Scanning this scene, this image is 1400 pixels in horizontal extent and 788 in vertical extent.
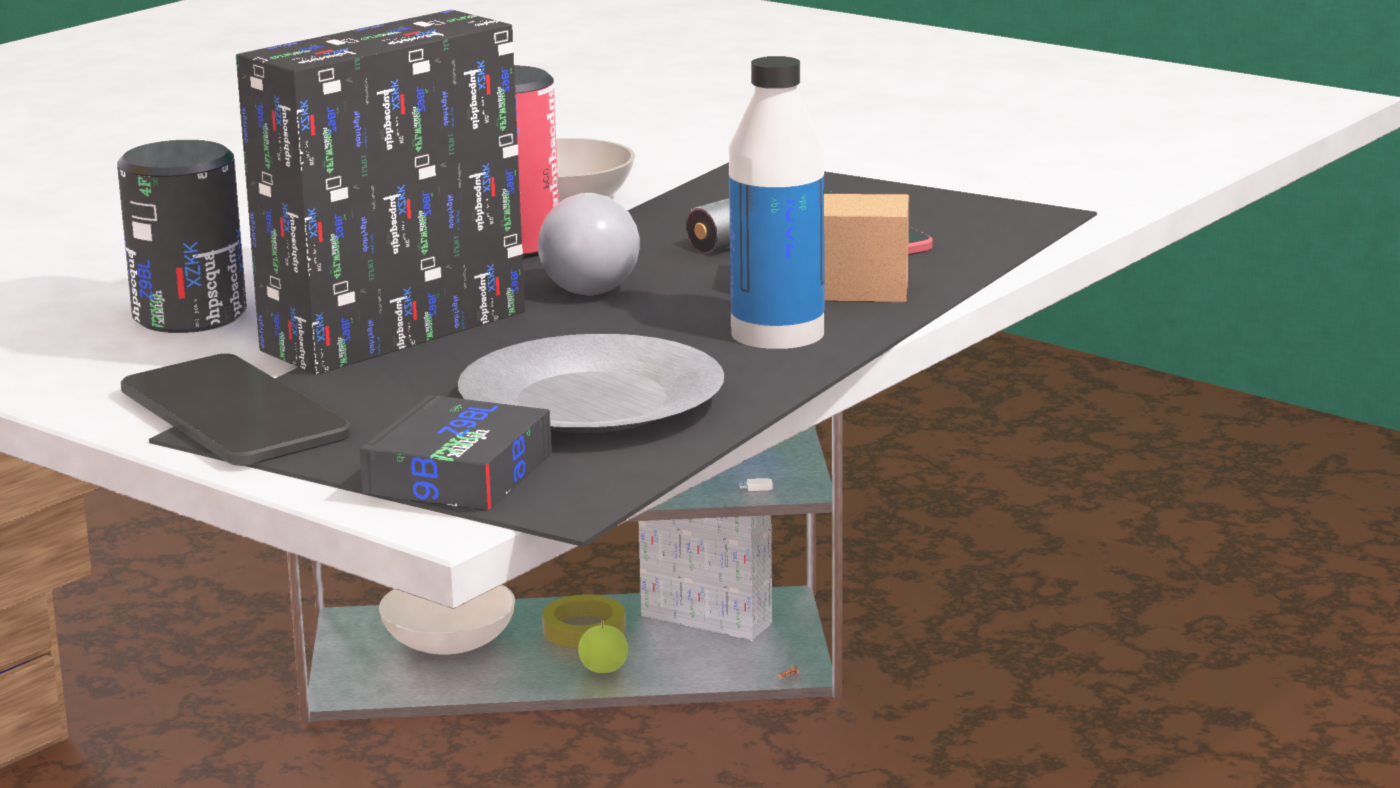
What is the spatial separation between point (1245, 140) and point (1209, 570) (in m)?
1.550

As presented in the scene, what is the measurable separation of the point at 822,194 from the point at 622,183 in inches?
13.00

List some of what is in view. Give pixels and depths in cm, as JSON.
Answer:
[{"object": "bottle", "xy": [776, 214], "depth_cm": 163.2}, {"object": "box", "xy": [382, 187], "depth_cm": 163.1}]

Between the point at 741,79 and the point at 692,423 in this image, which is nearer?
the point at 692,423

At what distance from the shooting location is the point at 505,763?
310.5cm

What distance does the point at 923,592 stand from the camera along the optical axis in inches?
138.53

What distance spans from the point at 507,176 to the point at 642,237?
0.204 meters

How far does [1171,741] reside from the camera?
10.257ft

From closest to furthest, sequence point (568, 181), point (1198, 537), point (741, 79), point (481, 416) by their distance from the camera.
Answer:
point (481, 416) < point (568, 181) < point (741, 79) < point (1198, 537)

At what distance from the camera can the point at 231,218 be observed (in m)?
1.713

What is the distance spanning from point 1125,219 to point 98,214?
2.448ft

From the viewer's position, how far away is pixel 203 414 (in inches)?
61.10

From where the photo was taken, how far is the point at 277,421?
153.9 cm

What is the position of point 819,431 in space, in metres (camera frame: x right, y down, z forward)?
(0.181, 0.057, 4.059)

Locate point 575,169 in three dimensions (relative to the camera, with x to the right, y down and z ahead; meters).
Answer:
(-0.093, -0.168, 2.003)

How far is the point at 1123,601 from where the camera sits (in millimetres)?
3482

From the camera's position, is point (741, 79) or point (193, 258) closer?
point (193, 258)

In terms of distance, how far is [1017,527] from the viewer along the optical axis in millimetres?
3710
